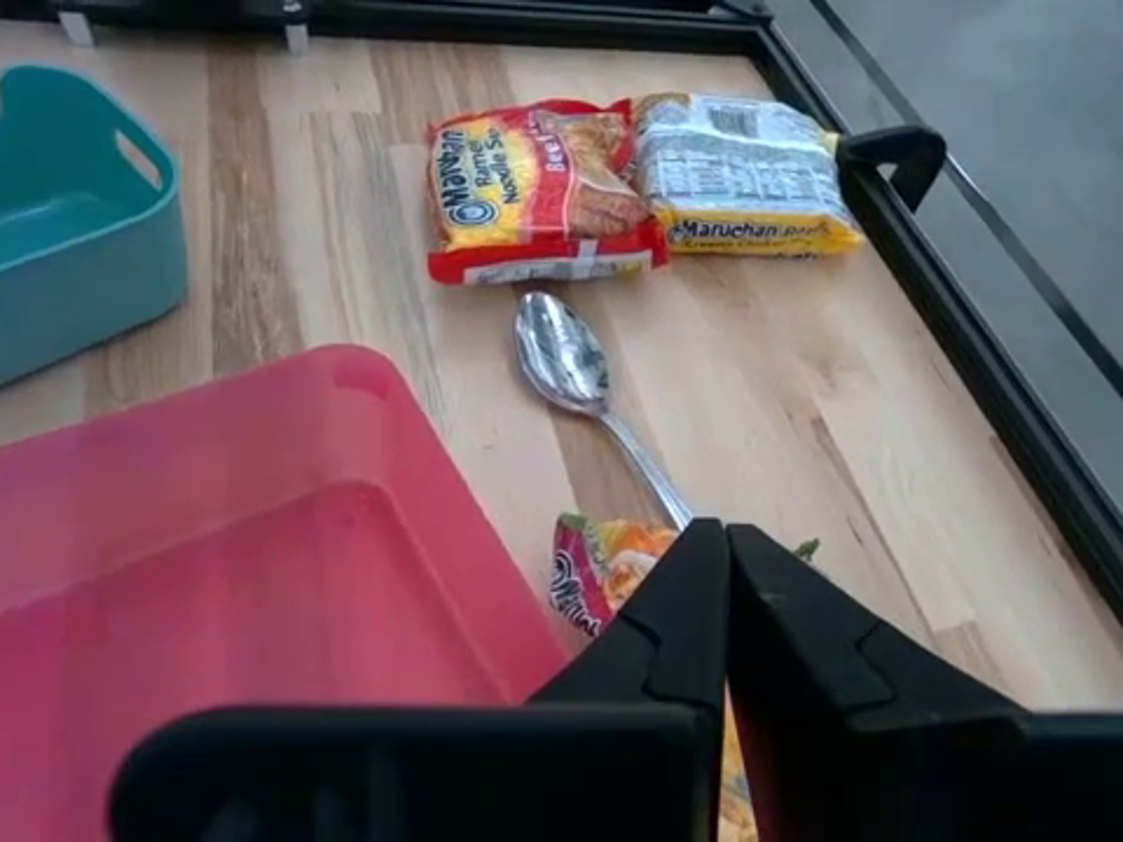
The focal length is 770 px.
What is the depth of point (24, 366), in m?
0.280
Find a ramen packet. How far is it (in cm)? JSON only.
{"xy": [543, 218], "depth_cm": 35.0}
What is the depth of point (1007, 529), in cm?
36.0
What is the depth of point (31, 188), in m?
0.326
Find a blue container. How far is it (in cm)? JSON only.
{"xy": [43, 209], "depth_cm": 33.0}
